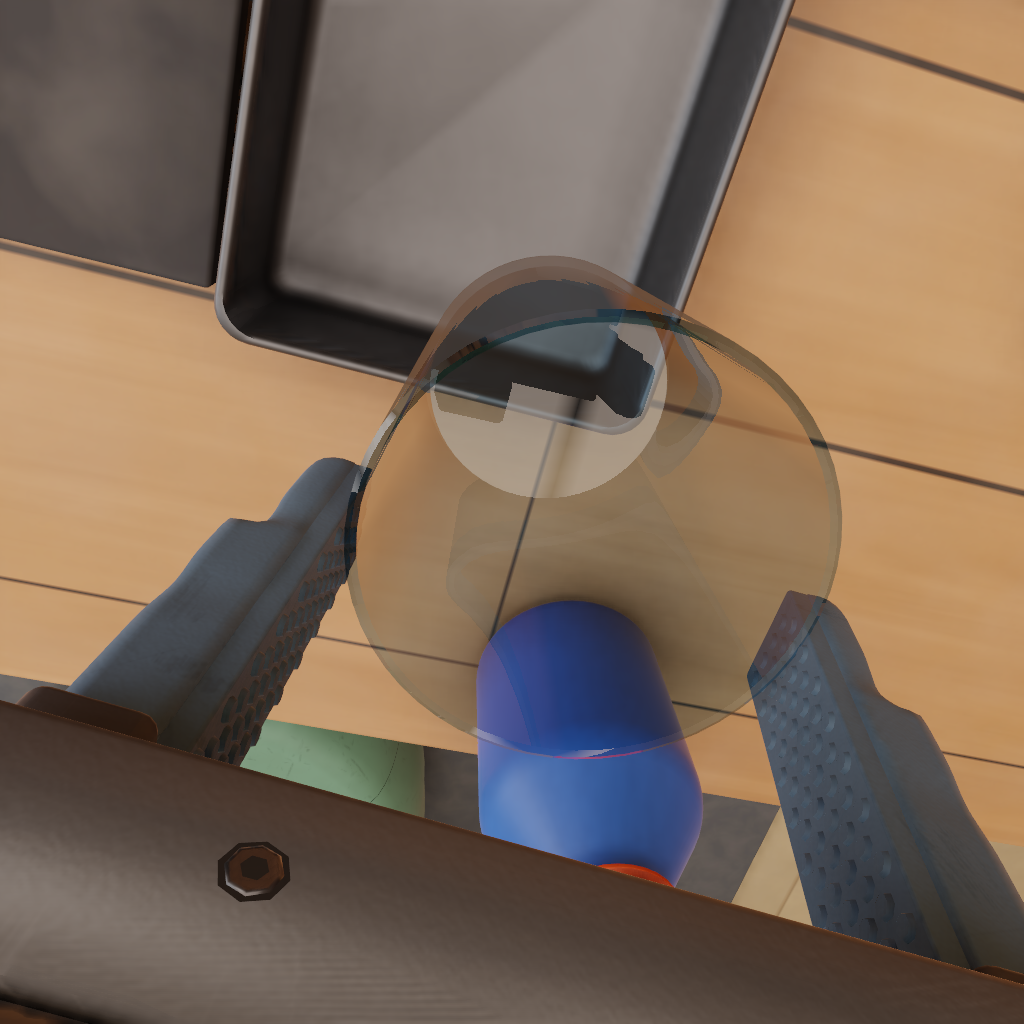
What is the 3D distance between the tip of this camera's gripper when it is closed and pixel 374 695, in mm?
207

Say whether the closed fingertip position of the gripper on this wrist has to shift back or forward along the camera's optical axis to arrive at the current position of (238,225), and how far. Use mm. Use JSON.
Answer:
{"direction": "forward", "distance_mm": 60}

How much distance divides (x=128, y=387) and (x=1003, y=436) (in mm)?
307

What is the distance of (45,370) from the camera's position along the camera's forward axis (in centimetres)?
27.7

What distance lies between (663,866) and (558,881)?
0.637ft

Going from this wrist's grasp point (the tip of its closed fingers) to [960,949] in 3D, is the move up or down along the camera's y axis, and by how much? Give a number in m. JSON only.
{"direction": "down", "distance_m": 0.033}

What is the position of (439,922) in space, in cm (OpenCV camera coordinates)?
(-0.5, 2.8, 5.6)

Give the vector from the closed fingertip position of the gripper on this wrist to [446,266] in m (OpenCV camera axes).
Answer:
(-0.031, -0.089, 0.114)

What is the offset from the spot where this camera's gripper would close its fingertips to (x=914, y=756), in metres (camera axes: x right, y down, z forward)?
(0.043, 0.021, -0.041)

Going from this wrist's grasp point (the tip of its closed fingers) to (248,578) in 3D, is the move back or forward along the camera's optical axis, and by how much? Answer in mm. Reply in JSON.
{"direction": "back", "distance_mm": 46}

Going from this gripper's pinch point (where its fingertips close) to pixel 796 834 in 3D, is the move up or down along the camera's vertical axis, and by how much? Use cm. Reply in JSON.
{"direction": "down", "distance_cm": 3.4}

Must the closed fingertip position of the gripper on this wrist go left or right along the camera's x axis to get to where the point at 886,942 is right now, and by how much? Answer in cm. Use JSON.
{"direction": "right", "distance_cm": 3.0}

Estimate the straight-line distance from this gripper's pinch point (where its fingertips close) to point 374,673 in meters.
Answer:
0.200

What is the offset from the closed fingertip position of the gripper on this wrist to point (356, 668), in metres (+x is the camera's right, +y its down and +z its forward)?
(-0.071, 0.051, 0.180)

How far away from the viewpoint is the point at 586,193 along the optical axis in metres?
0.259

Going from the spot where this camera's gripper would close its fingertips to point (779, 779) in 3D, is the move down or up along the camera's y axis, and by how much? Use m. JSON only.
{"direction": "down", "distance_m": 0.029}

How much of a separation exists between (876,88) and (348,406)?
193 millimetres

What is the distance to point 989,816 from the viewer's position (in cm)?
38.4

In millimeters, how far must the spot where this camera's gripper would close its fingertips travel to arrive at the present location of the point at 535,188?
153

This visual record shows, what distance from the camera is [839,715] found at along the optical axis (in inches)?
4.60
